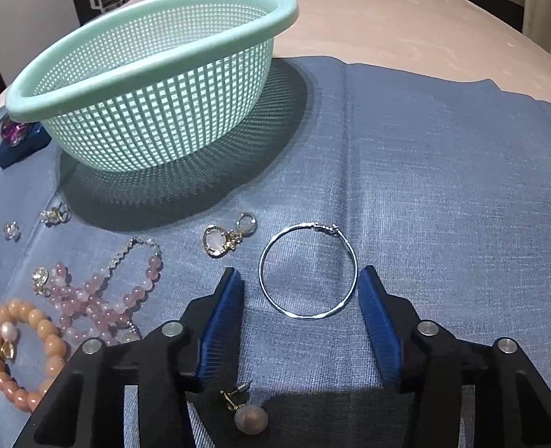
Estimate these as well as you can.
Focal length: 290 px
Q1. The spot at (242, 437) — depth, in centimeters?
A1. ~8.1 centimetres.

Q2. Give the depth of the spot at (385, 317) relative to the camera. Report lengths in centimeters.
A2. ~8.3 centimetres.

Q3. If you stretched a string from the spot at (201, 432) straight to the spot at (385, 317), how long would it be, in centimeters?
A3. ~7.9 centimetres.

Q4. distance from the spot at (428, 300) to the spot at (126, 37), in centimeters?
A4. ~30.6 centimetres.

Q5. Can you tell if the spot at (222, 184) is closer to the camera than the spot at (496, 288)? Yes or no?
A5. No.

